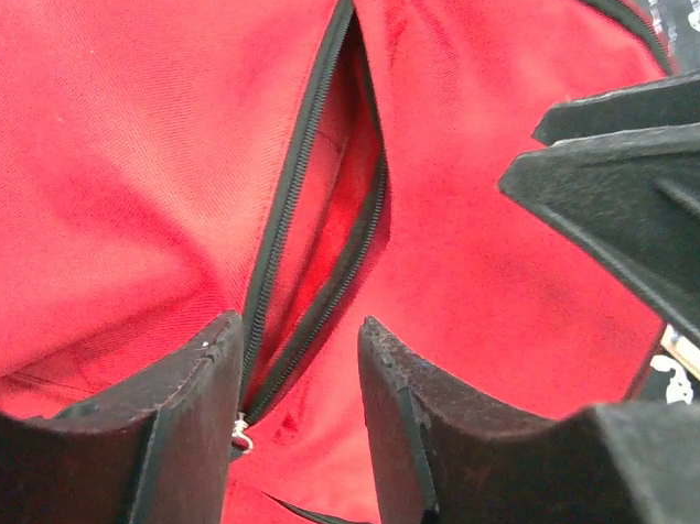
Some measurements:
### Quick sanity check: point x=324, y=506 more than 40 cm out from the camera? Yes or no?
No.

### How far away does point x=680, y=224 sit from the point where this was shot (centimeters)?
About 12.0 cm.

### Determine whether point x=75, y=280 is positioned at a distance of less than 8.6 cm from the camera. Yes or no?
No.

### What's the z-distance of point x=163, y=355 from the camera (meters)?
Around 0.216 m.

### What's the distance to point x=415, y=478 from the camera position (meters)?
0.079 m.

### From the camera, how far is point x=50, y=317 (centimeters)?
It's roughly 20.0 cm from the lens.

